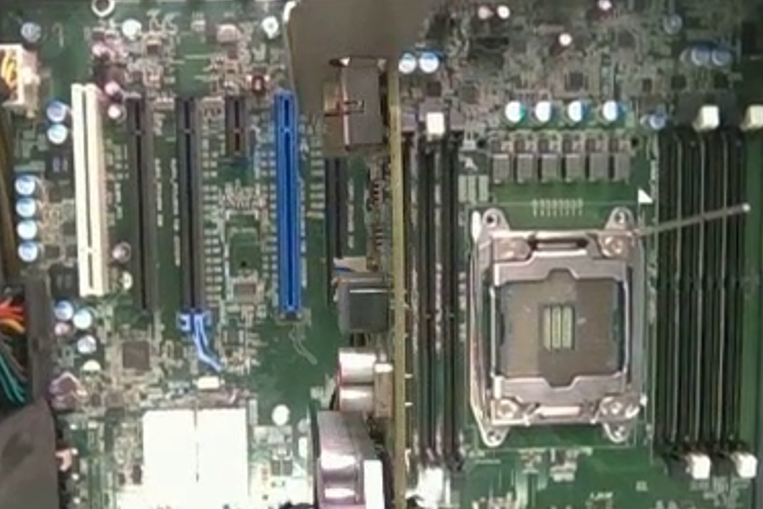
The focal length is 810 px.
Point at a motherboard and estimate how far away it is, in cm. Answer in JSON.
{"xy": [577, 133], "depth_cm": 34.4}
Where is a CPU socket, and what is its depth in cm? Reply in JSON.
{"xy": [555, 324], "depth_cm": 34.9}
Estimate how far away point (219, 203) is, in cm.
34.3
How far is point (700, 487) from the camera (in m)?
0.359
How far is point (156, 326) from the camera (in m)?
0.346
